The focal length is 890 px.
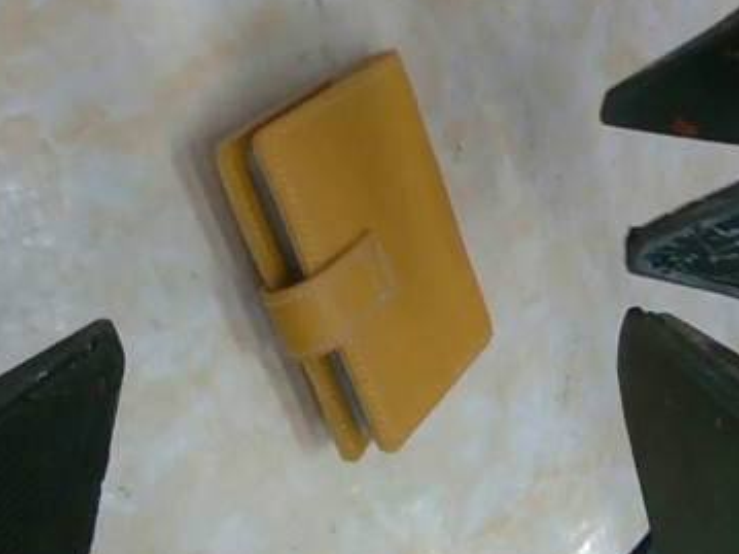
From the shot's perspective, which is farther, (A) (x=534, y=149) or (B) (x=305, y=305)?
(A) (x=534, y=149)

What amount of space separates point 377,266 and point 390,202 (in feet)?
0.07

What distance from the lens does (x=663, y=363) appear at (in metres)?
0.12

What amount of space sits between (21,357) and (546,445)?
0.22 meters

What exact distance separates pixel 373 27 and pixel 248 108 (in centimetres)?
5.9

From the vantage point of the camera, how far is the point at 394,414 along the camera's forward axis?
0.27m

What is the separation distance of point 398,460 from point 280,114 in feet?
0.41

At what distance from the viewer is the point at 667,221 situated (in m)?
0.23

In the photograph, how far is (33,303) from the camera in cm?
21.2

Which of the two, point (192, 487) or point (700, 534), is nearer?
point (700, 534)

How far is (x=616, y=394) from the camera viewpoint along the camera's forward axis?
0.40m

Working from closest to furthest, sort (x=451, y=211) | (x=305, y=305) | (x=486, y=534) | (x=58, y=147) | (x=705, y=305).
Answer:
(x=58, y=147)
(x=305, y=305)
(x=451, y=211)
(x=486, y=534)
(x=705, y=305)

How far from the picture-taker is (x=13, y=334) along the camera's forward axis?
0.687 feet

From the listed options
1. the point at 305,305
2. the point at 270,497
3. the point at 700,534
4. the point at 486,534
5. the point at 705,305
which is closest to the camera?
the point at 700,534

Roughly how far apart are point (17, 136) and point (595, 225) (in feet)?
0.83

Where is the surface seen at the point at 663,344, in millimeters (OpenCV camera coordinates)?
(42, 10, 127)

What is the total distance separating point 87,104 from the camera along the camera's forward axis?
22.0 cm

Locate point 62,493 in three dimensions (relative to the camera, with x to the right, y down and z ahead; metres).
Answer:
(-0.040, 0.028, 0.120)

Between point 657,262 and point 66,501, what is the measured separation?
0.534 ft

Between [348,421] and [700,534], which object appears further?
[348,421]

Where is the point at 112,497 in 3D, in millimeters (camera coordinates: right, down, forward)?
(-65, 55, 229)

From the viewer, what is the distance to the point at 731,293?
9.18 inches

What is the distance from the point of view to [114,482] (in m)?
0.23
